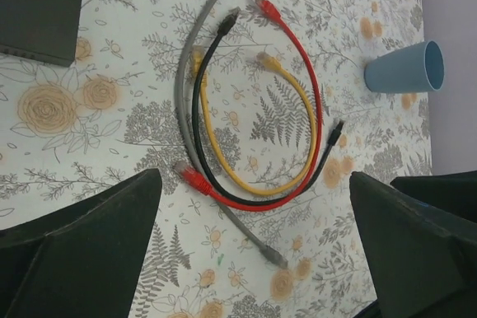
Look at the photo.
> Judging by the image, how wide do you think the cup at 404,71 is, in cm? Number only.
7.0
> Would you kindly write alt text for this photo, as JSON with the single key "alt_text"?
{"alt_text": "Gripper jaws above red, yellow, black and grey cables on a flower-patterned cloth, with a blue cup lying nearby"}
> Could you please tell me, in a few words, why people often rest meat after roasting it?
To help it keep its juices
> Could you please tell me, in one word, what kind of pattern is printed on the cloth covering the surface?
Floral
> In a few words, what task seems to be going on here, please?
Picking up or sorting cables
